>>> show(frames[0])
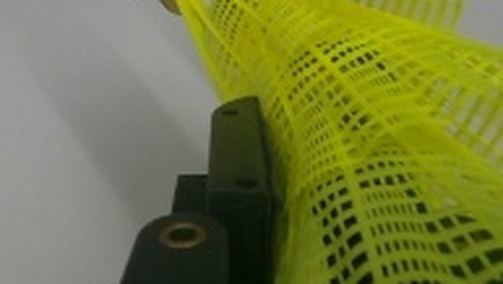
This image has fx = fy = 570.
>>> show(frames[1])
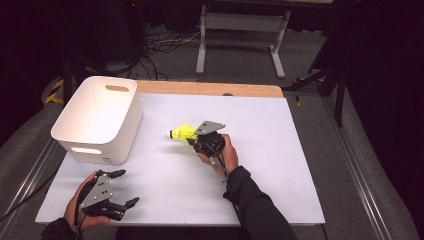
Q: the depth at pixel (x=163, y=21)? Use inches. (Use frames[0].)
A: 8.2
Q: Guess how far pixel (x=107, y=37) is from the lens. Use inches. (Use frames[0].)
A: 7.9
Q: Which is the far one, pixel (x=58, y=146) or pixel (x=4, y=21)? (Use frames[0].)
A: pixel (x=4, y=21)
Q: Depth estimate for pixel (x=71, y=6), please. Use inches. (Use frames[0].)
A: 8.2
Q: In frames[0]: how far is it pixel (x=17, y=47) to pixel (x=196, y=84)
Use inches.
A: 2.5
